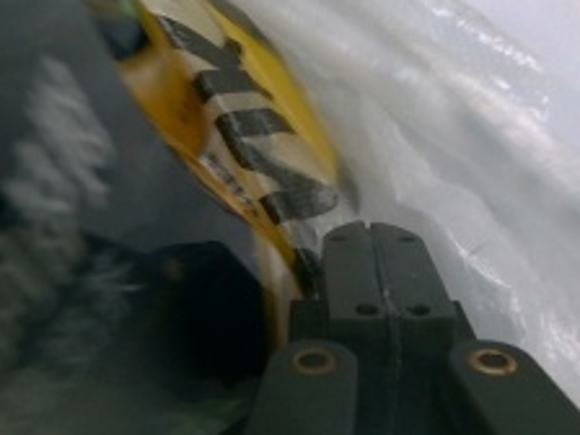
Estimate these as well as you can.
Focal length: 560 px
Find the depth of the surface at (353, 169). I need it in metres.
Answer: About 0.128 m.
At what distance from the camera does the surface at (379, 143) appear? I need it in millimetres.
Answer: Roughly 130 mm.
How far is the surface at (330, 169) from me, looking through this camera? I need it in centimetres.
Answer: It's about 12.5 cm away.
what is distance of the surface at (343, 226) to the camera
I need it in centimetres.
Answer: 11.0 cm from the camera.
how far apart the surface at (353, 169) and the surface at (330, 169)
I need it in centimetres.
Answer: About 0.6 cm, straight-line.
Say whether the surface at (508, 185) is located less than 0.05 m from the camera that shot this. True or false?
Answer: false
